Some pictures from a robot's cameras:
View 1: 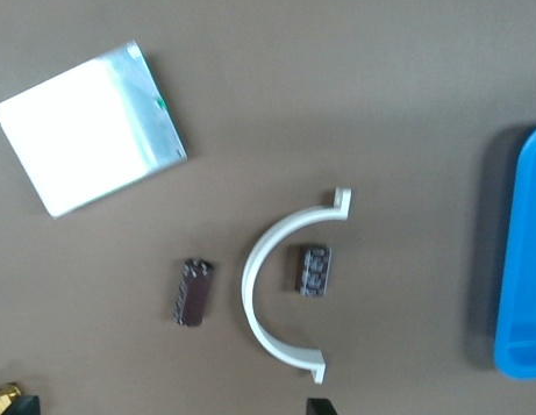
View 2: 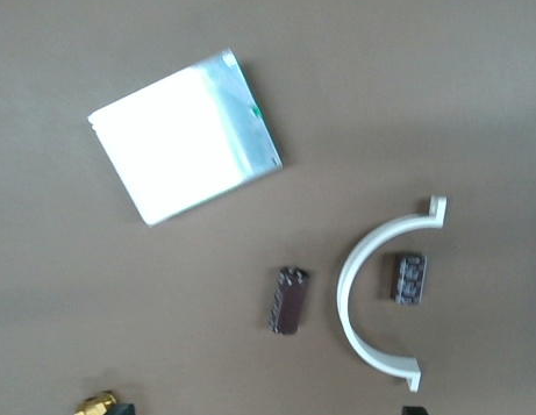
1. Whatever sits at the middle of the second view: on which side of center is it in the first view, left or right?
left
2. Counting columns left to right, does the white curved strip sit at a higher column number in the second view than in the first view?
yes
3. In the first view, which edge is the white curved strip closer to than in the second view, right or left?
left
